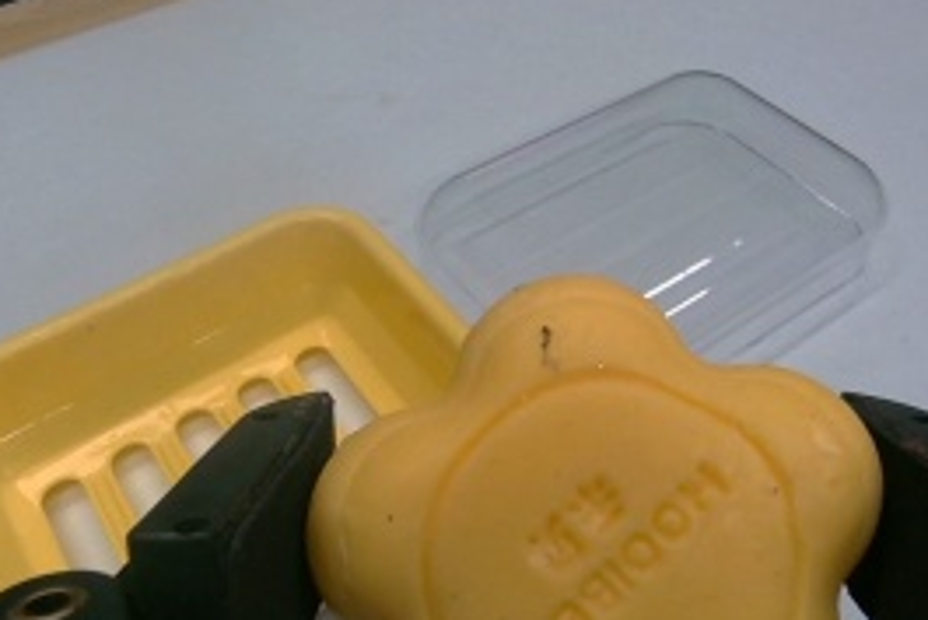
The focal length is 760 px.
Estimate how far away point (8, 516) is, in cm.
18.1
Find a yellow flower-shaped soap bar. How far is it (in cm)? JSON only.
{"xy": [593, 527], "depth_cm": 6.5}
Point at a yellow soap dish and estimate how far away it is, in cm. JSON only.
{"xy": [19, 453], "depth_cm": 18.7}
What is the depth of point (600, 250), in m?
0.245
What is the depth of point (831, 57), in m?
0.308
